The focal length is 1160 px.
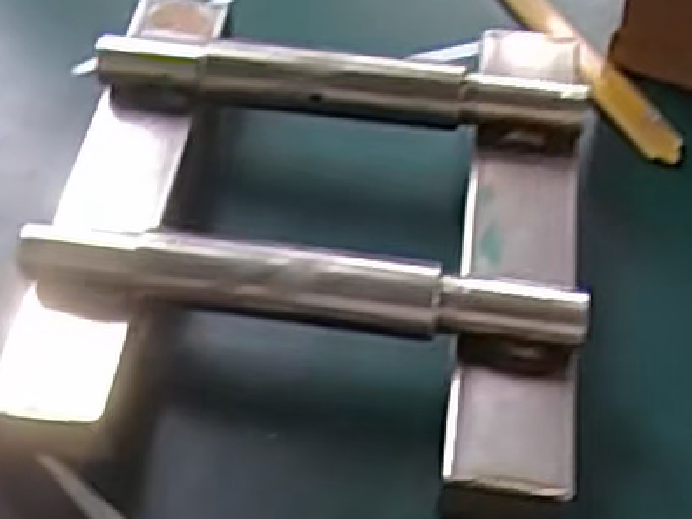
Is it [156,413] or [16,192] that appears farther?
[16,192]

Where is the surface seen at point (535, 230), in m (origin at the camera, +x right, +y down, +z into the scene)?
(0.065, -0.010, 0.397)

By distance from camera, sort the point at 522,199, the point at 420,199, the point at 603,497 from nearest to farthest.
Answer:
the point at 603,497, the point at 522,199, the point at 420,199

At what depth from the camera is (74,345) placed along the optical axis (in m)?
0.365

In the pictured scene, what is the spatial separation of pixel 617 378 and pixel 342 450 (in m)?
0.096

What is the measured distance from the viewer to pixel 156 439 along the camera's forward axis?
376 millimetres

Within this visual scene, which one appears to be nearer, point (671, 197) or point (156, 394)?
point (156, 394)

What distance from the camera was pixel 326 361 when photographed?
39.2 centimetres

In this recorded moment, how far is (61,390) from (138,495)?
0.042 m

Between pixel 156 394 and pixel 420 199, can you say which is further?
pixel 420 199

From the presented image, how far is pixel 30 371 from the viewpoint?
35.9 centimetres

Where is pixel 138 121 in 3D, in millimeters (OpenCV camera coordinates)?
(-77, -51, 427)

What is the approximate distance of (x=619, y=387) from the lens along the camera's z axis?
387 millimetres

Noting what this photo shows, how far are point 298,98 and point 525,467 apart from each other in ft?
0.513

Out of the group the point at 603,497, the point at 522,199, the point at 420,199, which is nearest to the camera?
the point at 603,497

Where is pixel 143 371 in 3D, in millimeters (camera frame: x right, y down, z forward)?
(-66, 37, 380)

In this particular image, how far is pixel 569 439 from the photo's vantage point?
1.144 feet

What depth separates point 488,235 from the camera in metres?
0.393

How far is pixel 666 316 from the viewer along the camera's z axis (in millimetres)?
406

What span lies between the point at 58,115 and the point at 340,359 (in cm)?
16.6

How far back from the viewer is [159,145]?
41.9cm

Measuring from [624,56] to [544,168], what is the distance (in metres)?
0.086

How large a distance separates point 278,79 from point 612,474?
0.177 metres
